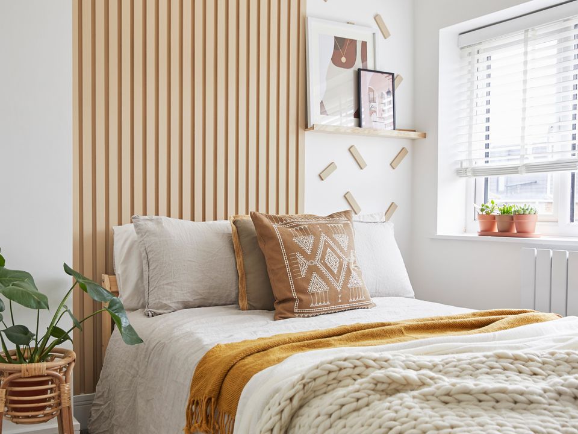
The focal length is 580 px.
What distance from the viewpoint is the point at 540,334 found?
170 cm

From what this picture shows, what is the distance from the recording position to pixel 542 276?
270 centimetres

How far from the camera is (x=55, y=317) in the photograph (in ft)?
5.84

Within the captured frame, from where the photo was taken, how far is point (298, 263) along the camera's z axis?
7.11ft

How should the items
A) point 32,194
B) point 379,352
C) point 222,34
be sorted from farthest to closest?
point 222,34 → point 32,194 → point 379,352

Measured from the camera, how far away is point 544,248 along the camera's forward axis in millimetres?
2764

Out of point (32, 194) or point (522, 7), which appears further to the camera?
point (522, 7)

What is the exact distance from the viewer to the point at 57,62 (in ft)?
6.60

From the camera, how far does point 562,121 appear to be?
2.86 metres

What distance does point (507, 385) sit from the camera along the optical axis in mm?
1084

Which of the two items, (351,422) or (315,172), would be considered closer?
(351,422)

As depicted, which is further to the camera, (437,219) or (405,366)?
(437,219)

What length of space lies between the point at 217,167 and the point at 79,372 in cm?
110

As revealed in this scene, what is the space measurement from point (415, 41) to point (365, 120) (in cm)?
66

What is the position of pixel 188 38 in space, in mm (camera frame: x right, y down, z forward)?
(-469, -829, 2697)

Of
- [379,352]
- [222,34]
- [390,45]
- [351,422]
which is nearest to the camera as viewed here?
[351,422]

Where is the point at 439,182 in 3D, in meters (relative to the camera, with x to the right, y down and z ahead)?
(0.87, -0.20, 3.29)

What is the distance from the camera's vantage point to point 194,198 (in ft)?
8.94

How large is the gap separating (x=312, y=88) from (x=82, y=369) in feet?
5.73

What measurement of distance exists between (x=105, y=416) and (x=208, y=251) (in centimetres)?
74

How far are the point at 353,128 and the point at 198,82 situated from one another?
2.81 ft

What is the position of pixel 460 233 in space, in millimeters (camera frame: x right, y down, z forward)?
(1025, 99, 3395)

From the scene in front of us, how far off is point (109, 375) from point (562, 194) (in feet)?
7.67
